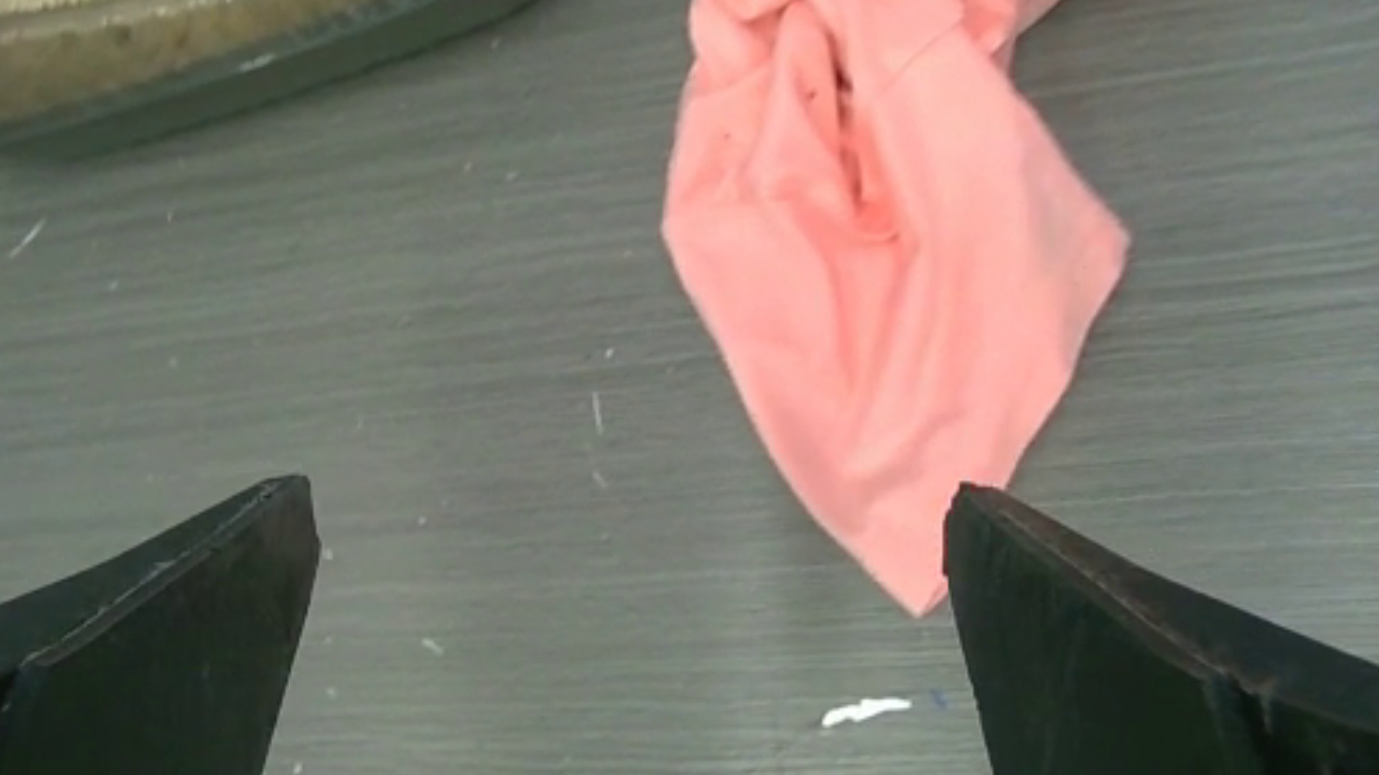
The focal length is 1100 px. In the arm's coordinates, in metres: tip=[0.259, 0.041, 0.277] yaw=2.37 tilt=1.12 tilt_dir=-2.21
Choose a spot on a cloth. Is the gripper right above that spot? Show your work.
Cloth: at (896, 258)
Going straight down, the gripper lands at: (836, 576)
Error right in the picture ≈ 0.029 m
Error up in the picture ≈ 0.113 m
Picture right, in the arm's axes = (cos(yaw), sin(yaw)) = (cos(2.37), sin(2.37)) = (-0.717, 0.697)
Picture up, in the arm's axes = (-sin(yaw), cos(yaw)) = (-0.697, -0.717)
Move = error right × picture right + error up × picture up = 0.029 × (-0.717, 0.697) + 0.113 × (-0.697, -0.717) = (-0.100, -0.061) m
Target = tip + move = (0.259, 0.041) + (-0.100, -0.061) = (0.159, -0.020) m
Length of the move = √((-0.100)² + (-0.061)²) = 0.117 m
Lined up (within 0.02 m)? 0.117 ≥ 0.02, so no
